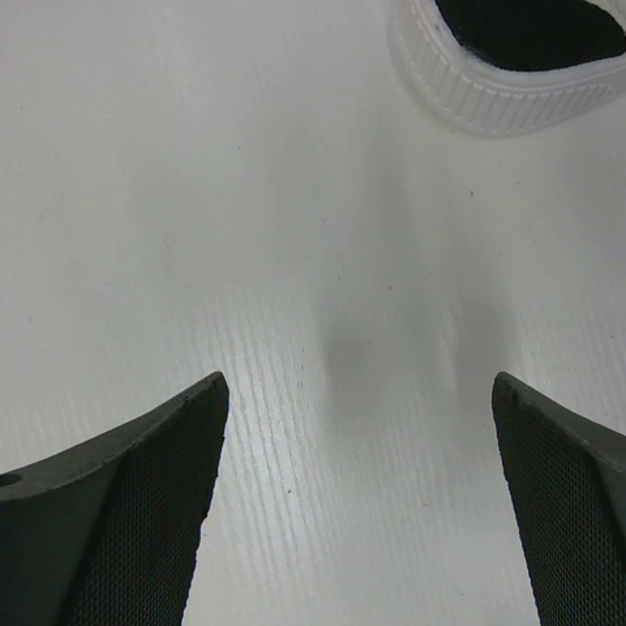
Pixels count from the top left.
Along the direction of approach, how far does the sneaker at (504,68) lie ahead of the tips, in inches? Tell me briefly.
The approach-axis offset between the TCP and the sneaker at (504,68) is 2.8 in.
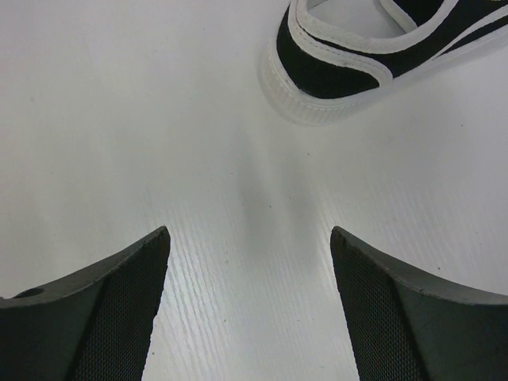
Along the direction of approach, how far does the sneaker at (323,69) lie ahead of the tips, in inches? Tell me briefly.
The approach-axis offset between the TCP and the sneaker at (323,69) is 3.0 in.
